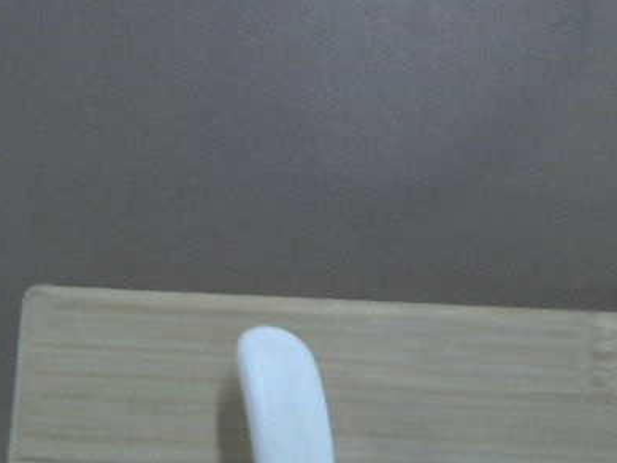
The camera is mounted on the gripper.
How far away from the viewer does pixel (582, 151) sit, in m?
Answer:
0.205 m
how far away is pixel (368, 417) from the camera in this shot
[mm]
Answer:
179 mm
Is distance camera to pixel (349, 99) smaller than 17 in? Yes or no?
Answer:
yes
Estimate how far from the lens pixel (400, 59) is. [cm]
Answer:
20.4 cm
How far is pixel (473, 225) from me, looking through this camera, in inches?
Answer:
7.9 in
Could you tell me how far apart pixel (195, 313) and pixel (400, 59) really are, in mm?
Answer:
90 mm
